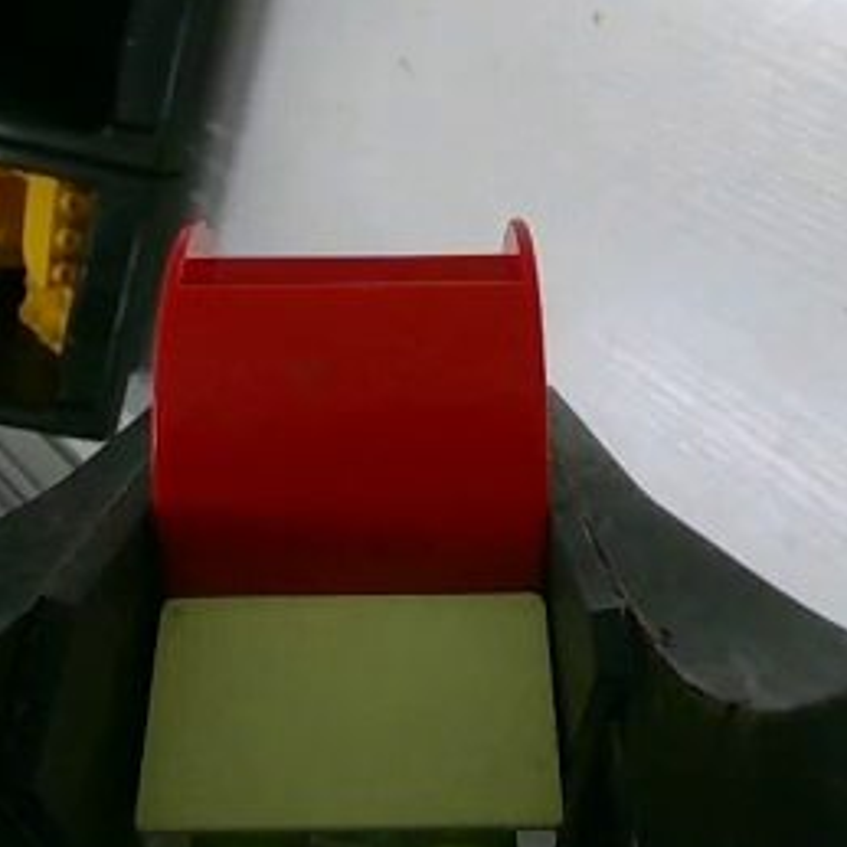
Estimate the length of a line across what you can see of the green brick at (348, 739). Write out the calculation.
True size ≈ 1.8 cm
Edge pixels: (347, 601), (350, 833)
Size in pixels = √((350 − 347)² + (833 − 601)²) = 232 px
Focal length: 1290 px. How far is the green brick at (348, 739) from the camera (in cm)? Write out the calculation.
Depth = focal length × true size ÷ size in pixels = 1290 × 1.8 ÷ 232 = 10.0 cm
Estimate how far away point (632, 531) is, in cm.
9.7
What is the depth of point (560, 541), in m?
0.097
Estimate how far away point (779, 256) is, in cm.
34.3
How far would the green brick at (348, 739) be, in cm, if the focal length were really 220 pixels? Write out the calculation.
Depth = focal length × true size ÷ size in pixels = 220 × 1.8 ÷ 232 = 1.7 cm
